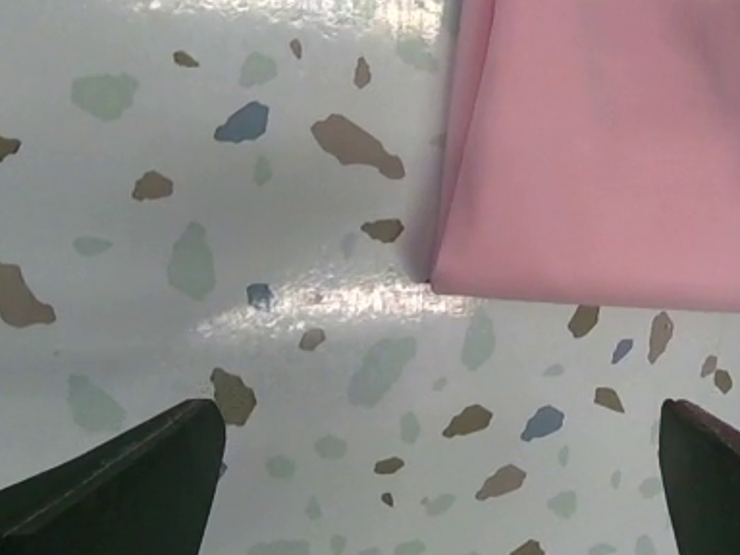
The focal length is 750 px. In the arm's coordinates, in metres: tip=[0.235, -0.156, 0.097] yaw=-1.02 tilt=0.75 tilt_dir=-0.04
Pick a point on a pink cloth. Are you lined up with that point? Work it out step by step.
Pink cloth: pixel (669, 143)
Going straight down, the gripper lands at: (310, 306)
Gap right in the image ~ 0.120 m
Gap up in the image ~ 0.047 m
Image right, in the arm's axes = (cos(yaw), sin(yaw)) = (cos(-1.02), sin(-1.02)) = (0.523, -0.852)
Image up, in the arm's axes = (-sin(yaw), cos(yaw)) = (0.852, 0.523)
Move = gap right * image right + gap up * image up = 0.120 * (0.523, -0.852) + 0.047 * (0.852, 0.523) = (0.103, -0.078) m
New position = tip + move = (0.235, -0.156) + (0.103, -0.078) = (0.338, -0.234) m
Distance to move = sqrt(0.103**2 + (-0.078)**2) = 0.129 m
Lined up (within 0.02 m)? 0.129 >= 0.02, so no
